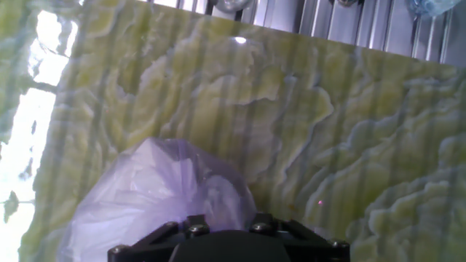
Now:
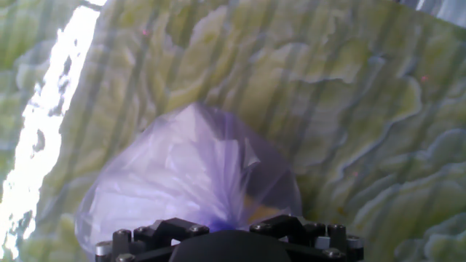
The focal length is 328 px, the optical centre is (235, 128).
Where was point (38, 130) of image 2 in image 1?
[11, 192]
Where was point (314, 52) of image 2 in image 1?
[242, 80]
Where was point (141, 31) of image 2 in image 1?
[96, 87]
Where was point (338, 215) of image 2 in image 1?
[290, 212]
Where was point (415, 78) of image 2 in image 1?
[322, 88]
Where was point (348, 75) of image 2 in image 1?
[271, 94]
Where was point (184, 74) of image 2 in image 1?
[138, 116]
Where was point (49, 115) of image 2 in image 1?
[19, 176]
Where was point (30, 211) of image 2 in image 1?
out of view
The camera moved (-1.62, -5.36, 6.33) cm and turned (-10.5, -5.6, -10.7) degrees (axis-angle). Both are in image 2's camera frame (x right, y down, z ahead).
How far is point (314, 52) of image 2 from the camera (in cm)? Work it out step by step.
Match in image 1: (242, 80)
Lens distortion: small
With the camera's turn undone = (242, 80) rotated by (10.5, 5.6, 10.7) degrees = (290, 21)
Shift in y = 21 - 52 = -31 px
Pixels from centre = 21 - 128 = -107 px
Depth = (focal length × move down - pixels from centre × move ahead) / shift = (328 × (-5.36) - (-107) × 6.33) / (-31) = (-1758.08 - (-677.31)) / (-31) = -1080.77 / (-31) = 34.9 cm
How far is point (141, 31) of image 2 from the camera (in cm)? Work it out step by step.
Match in image 1: (96, 87)
Lens distortion: small
With the camera's turn undone = (96, 87) rotated by (10.5, 5.6, 10.7) degrees = (142, 4)
Shift in y = 4 - 31 = -27 px
Pixels from centre = 4 - 128 = -124 px
Depth = (focal length × move down - pixels from centre × move ahead) / shift = (328 × (-5.36) - (-124) × 6.33) / (-27) = (-1758.08 - (-784.92)) / (-27) = -973.16 / (-27) = 36.0 cm
